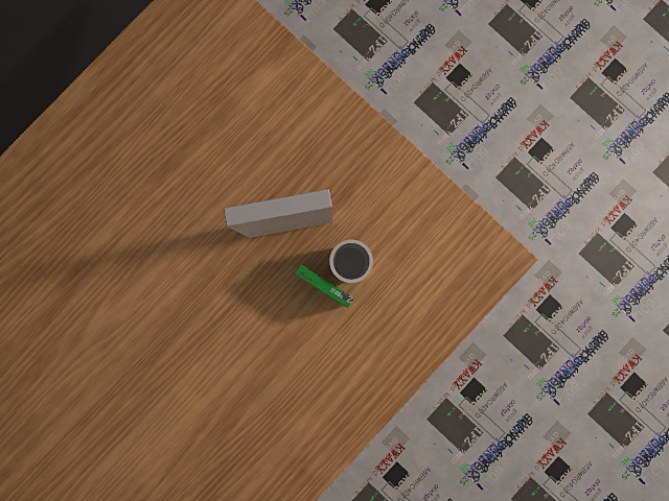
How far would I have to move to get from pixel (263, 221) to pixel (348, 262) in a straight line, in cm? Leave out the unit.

17.1

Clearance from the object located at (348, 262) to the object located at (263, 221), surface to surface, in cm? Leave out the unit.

3.3

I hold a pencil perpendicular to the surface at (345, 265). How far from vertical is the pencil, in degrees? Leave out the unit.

0

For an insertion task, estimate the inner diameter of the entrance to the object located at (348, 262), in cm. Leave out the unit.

4.5

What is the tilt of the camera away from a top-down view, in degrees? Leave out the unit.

3

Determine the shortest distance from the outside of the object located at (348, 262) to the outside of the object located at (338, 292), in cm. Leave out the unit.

1.0

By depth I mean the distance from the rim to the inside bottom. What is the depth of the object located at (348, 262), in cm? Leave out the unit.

6.0

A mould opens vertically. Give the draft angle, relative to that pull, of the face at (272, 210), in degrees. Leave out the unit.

90

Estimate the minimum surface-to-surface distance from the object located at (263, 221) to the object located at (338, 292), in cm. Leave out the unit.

4.9

